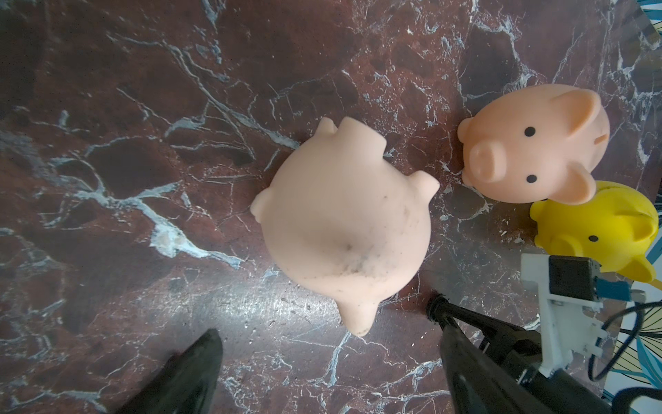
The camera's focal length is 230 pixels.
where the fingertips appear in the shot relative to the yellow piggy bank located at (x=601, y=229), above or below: Below.
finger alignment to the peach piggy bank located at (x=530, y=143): Right by 16 cm; up by 5 cm.
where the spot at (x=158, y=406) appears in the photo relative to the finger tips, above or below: Below.
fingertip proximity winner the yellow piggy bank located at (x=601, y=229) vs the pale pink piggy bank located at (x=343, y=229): The pale pink piggy bank.
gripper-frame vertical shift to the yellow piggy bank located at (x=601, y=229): Down by 5 cm.
